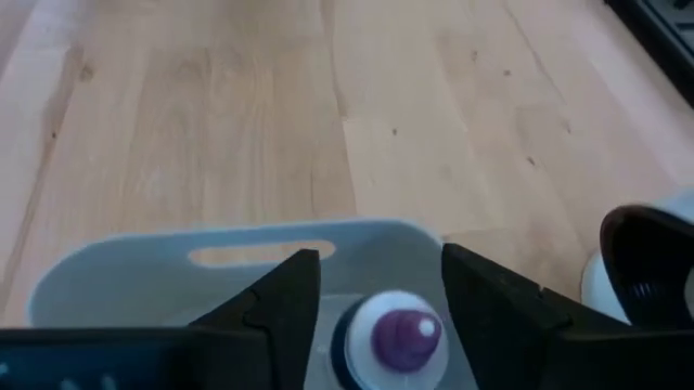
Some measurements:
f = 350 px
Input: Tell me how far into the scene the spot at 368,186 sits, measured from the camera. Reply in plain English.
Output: From the viewpoint of this photo, the spot at 368,186 is 23cm away.
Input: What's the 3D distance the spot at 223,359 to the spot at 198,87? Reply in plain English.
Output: Going straight from the spot at 223,359 to the spot at 198,87 covers 26cm.
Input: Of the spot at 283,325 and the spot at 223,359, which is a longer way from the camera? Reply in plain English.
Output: Of the two, the spot at 283,325 and the spot at 223,359, the farther is the spot at 283,325.
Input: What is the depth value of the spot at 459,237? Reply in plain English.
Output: The spot at 459,237 lies at roughly 22cm from the camera.
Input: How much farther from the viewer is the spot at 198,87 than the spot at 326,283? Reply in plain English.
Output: From the viewpoint, the spot at 198,87 is farther than the spot at 326,283 by approximately 9cm.
